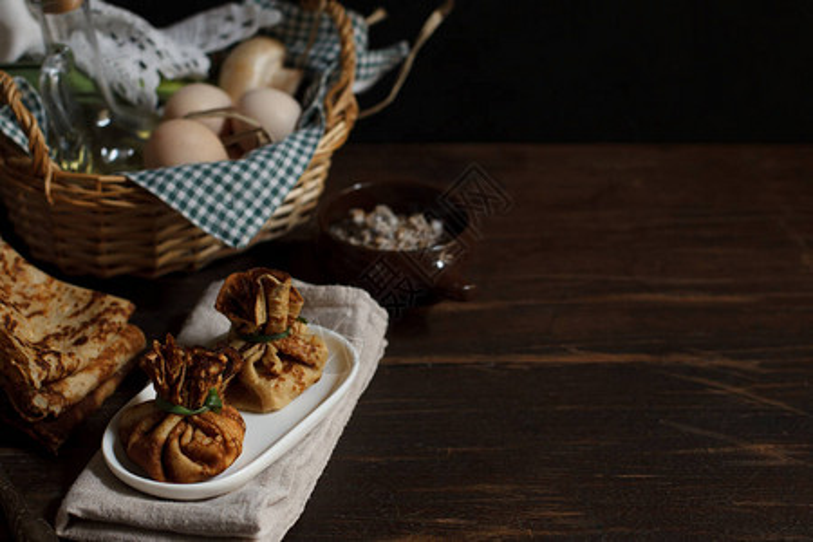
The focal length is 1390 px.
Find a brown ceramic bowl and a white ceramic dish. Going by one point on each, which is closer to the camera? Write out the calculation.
Brown ceramic bowl: pixel (400, 264), depth ≈ 111.2 cm
White ceramic dish: pixel (257, 430), depth ≈ 96.6 cm
Depths: 96.6 < 111.2
Closer to the camera: white ceramic dish
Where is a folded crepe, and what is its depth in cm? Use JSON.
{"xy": [270, 340], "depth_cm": 100.2}
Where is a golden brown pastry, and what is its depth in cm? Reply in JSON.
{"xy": [185, 416], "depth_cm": 92.9}
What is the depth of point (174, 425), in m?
0.922
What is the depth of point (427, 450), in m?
1.004
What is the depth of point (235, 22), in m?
1.365
